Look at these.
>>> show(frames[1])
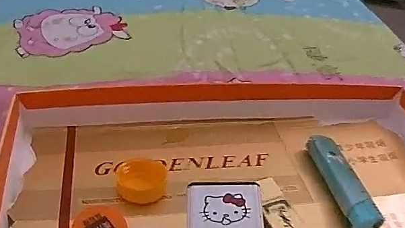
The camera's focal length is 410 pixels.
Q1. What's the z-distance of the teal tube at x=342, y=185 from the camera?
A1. roughly 25.2 cm

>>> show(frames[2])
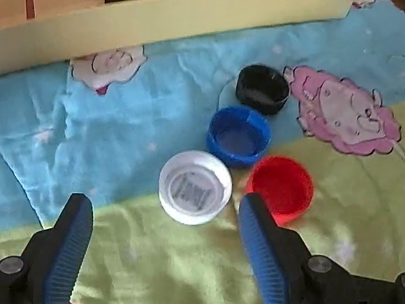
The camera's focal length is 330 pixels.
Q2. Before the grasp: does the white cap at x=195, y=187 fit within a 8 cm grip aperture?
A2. yes

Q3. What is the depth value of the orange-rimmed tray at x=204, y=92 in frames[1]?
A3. roughly 28.5 cm

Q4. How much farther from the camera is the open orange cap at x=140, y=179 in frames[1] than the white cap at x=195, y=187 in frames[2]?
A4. 9.7 cm

